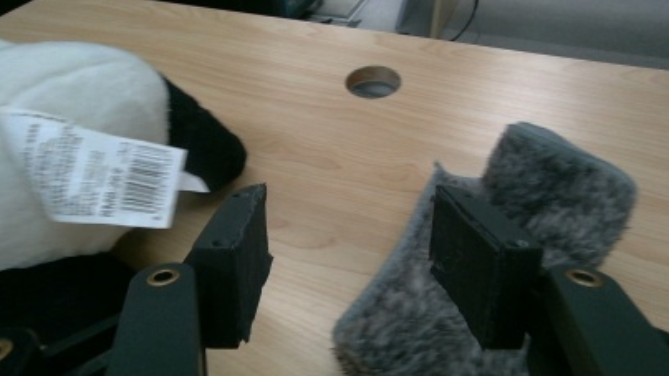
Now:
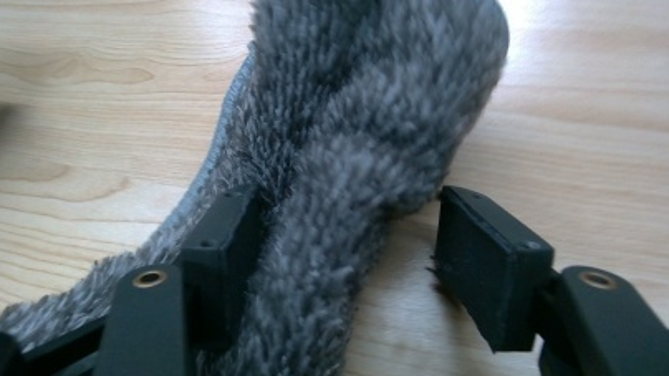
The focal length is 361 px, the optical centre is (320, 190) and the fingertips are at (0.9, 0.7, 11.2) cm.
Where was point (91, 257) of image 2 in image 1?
[316, 288]
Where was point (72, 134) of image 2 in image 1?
[285, 198]
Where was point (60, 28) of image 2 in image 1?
[261, 114]
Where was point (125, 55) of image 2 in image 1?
[316, 146]
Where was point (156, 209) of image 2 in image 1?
[358, 264]
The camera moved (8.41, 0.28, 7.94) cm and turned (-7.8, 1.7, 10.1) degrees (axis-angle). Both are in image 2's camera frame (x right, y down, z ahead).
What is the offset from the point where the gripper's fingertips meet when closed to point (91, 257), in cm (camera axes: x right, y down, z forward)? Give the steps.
Match in image 1: (316, 288)
Lens distortion: small
With the camera's turn undone = (316, 288) rotated by (7.8, -1.7, -10.1) degrees = (318, 237)
Parallax in x = 318 - 91 = 227 px
Pixels from centre = 318 - 320 = -2 px
Depth = (focal length * move right - pixels from centre * move ahead) / parallax = (361 * 8.41 - (-2) * 7.94) / 227 = (3036.01 - (-15.88)) / 227 = 3051.89 / 227 = 13.4 cm
Right of the camera = (x - centre x) * depth / focal length = (91 - 320) * 13.4 / 361 = -8.5 cm
Down from the camera = (y - centre y) * depth / focal length = (257 - 190) * 13.4 / 361 = 2.5 cm
Offset = (right, down, depth) - fingertips = (-8.5, 2.5, 13.4) - (0.9, 0.7, 11.2) = (-9.4, 1.8, 2.2) cm
Would closing now pinch that exact spot? no
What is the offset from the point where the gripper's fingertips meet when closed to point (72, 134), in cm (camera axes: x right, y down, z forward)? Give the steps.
Match in image 1: (285, 198)
Lens distortion: small
With the camera's turn undone = (285, 198) rotated by (7.8, -1.7, -10.1) degrees = (272, 156)
Parallax in x = 272 - 72 = 200 px
Pixels from centre = 272 - 320 = -48 px
Depth = (focal length * move right - pixels from centre * move ahead) / parallax = (361 * 8.41 - (-48) * 7.94) / 200 = (3036.01 - (-381.12)) / 200 = 3417.13 / 200 = 17.1 cm
Right of the camera: about -11.9 cm
Down from the camera: about -2.6 cm
Offset = (right, down, depth) - fingertips = (-11.9, -2.6, 17.1) - (0.9, 0.7, 11.2) = (-12.8, -3.3, 5.9) cm
Would closing now pinch that exact spot? no
